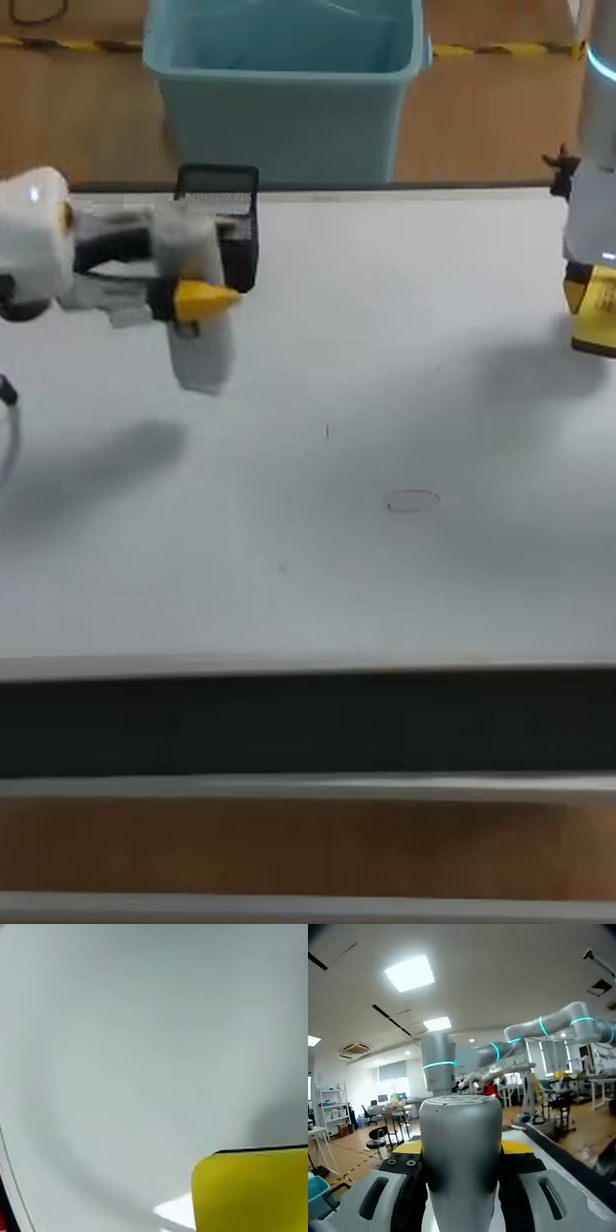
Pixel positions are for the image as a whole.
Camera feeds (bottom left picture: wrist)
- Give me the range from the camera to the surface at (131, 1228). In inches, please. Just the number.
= 6.9
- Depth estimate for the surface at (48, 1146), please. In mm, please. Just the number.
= 207
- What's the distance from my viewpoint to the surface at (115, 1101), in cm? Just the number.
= 18.8
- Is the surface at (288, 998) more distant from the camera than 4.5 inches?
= Yes.
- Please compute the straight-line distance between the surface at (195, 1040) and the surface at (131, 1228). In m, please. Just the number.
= 0.116
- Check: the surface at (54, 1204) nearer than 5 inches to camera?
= No.
